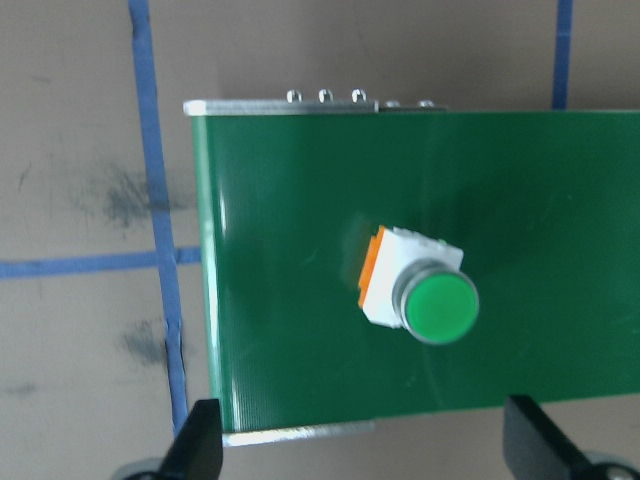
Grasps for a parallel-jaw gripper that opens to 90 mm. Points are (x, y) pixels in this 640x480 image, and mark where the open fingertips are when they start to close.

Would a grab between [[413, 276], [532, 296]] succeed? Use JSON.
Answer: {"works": false, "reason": "finger_hits_object"}

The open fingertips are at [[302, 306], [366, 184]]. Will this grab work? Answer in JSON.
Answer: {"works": false, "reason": "misses"}

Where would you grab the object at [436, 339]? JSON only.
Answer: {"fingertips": [[368, 351], [460, 213]]}

